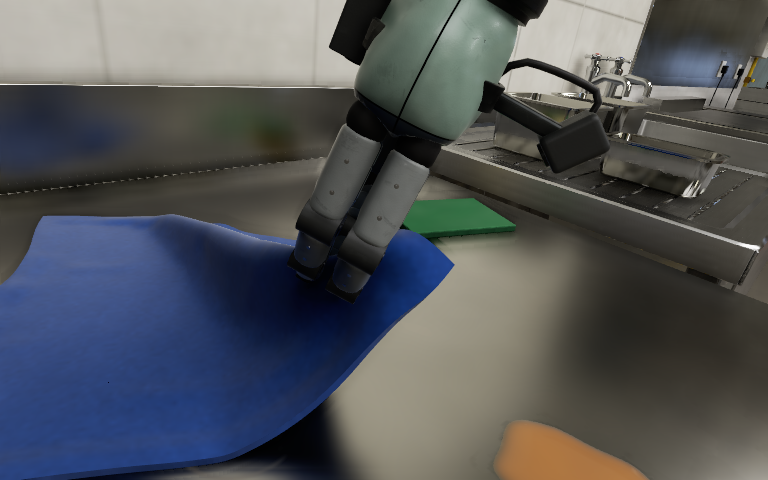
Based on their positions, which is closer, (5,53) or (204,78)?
(5,53)

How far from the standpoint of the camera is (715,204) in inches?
26.62

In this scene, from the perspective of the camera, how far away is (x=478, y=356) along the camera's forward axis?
0.335 metres

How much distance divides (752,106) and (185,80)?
8.916 ft

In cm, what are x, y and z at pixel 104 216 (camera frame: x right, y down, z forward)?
(-30.0, -2.5, 47.7)

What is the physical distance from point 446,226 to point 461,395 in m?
0.271

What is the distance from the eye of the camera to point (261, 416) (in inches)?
9.64

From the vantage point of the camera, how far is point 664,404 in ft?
1.018

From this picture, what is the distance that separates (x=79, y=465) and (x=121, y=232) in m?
0.277

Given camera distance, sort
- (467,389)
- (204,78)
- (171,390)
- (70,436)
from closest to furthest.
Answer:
(70,436), (171,390), (467,389), (204,78)

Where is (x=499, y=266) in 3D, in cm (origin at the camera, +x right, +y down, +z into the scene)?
(12.4, 2.8, 47.6)

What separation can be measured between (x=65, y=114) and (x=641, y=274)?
677mm

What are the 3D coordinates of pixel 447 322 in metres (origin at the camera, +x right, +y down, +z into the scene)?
(0.053, 0.069, 0.371)

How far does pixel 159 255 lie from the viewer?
40.9 centimetres

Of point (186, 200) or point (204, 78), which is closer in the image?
point (186, 200)

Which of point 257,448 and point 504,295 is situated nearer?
point 257,448

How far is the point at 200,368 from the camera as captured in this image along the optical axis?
0.286 m

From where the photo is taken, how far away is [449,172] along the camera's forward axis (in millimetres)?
787

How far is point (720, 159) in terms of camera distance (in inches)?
25.60

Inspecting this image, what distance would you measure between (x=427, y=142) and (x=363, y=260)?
0.056 meters

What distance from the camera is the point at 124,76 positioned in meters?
0.548

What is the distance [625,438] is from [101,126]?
614 millimetres

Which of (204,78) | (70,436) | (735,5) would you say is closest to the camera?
(70,436)
